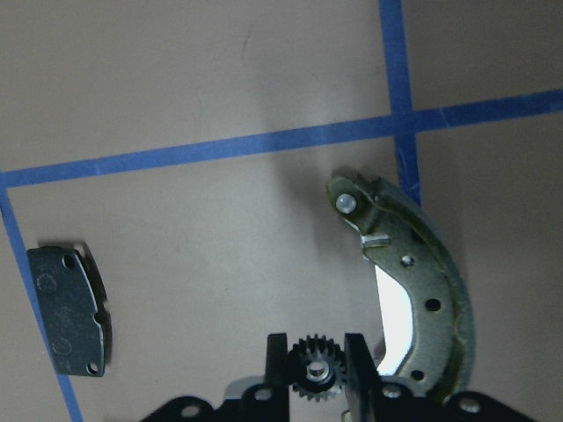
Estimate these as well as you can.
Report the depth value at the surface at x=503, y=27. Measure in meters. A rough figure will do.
0.18m.
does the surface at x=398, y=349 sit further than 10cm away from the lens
Yes.
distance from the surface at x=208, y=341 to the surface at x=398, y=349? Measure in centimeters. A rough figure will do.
11cm.
